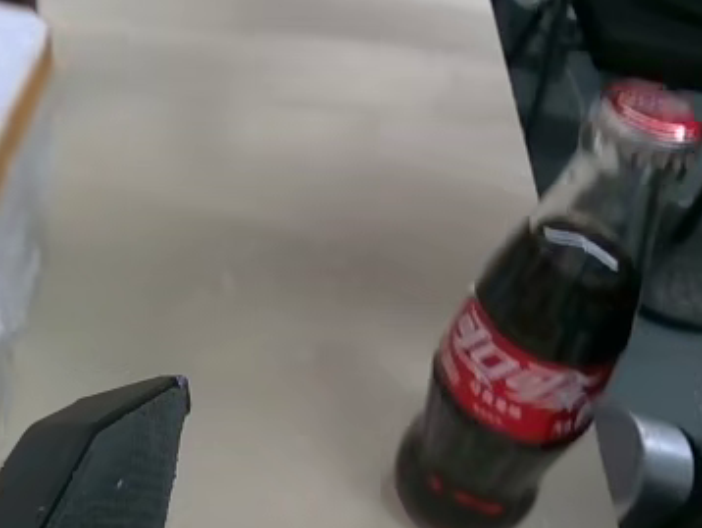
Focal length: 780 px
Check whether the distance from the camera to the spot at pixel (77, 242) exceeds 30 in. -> No.
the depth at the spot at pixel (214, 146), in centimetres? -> 42.5 cm.
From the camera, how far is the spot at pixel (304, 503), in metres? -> 0.283 m.
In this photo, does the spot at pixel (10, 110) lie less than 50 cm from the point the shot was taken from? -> Yes.
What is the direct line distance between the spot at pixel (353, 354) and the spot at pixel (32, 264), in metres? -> 0.136 m.
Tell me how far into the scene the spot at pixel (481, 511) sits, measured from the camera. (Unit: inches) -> 10.3 in.
